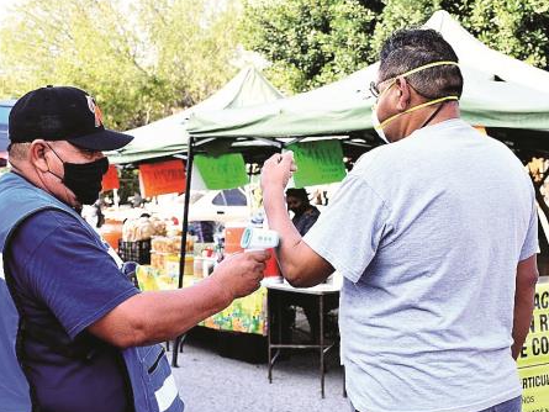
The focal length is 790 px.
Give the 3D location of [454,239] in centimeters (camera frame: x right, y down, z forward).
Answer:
(47, 9, 210)

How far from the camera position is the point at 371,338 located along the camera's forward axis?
85.0 inches

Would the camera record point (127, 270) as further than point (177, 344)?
No

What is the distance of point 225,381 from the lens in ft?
24.7

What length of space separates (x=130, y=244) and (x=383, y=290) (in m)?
8.72

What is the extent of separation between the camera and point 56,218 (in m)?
1.88

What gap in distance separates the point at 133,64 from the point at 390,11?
1837cm

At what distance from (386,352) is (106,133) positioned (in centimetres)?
97

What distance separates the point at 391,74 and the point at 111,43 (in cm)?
3033

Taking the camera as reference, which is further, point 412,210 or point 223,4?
point 223,4

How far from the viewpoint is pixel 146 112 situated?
3223cm

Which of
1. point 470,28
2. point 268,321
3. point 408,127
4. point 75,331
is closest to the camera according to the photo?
point 75,331

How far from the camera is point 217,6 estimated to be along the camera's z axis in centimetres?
3231

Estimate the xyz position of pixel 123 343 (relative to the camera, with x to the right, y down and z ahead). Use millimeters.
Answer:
(-361, 330, 1878)

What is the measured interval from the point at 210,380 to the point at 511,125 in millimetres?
3618

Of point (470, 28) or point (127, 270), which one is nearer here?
point (127, 270)

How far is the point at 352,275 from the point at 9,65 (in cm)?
3346

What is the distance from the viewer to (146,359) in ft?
7.08

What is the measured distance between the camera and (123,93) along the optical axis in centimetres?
3039

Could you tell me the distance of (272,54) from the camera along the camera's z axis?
17718mm

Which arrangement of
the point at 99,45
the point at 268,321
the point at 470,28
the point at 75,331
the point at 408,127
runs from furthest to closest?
the point at 99,45, the point at 470,28, the point at 268,321, the point at 408,127, the point at 75,331

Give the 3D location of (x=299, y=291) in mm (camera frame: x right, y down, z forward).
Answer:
(232, 810, 7465)

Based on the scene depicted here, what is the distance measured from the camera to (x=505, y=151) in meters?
2.33
